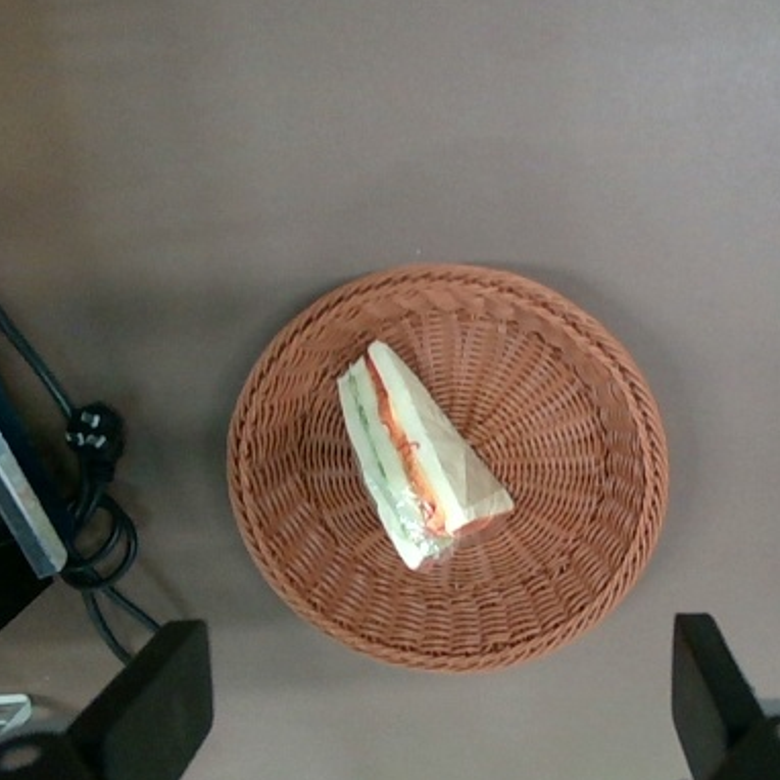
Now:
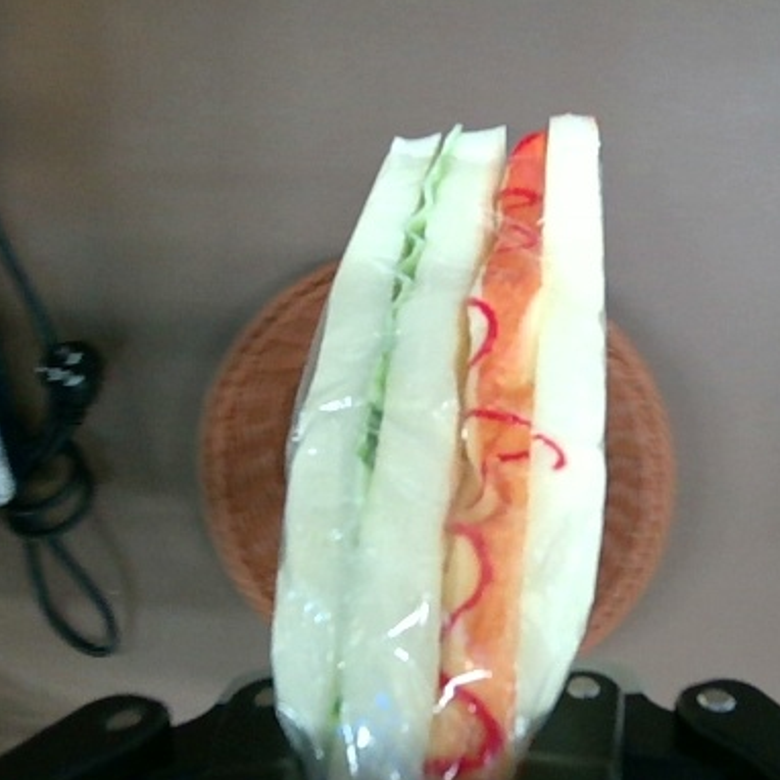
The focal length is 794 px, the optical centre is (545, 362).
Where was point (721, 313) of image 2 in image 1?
[691, 283]
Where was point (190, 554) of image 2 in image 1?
[236, 579]
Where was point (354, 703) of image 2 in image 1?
moved
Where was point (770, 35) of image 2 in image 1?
[699, 12]
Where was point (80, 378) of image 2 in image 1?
[104, 438]
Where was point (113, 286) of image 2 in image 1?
[117, 348]
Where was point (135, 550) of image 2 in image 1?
[185, 583]
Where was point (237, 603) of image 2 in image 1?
[291, 617]
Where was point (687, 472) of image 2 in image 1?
[681, 433]
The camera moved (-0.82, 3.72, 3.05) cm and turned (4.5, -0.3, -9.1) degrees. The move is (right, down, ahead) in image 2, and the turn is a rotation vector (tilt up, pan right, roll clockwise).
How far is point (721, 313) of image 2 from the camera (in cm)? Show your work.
Same point in image 1: (691, 283)
Lens distortion: small
With the camera's turn undone = (691, 283) rotated by (-4.5, 0.3, 9.1) degrees = (700, 370)
Disparity in y = 370 - 313 = 57 px
Pixels from centre = 370 - 362 = 8 px
Depth = (focal length * move down - pixels from centre * move ahead) / disparity = (794 * 3.72 - 8 * 3.05) / 57 = (2953.68 - 24.4) / 57 = 2929.28 / 57 = 51.4 cm
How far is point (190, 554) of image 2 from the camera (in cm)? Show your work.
Same point in image 1: (236, 579)
Lens distortion: small
With the camera's turn undone = (236, 579) rotated by (-4.5, 0.3, 9.1) degrees = (198, 594)
Disparity in y = 594 - 554 = 40 px
Pixels from centre = 594 - 362 = 232 px
Depth = (focal length * move down - pixels from centre * move ahead) / disparity = (794 * 3.72 - 232 * 3.05) / 40 = (2953.68 - 707.6) / 40 = 2246.08 / 40 = 56.2 cm
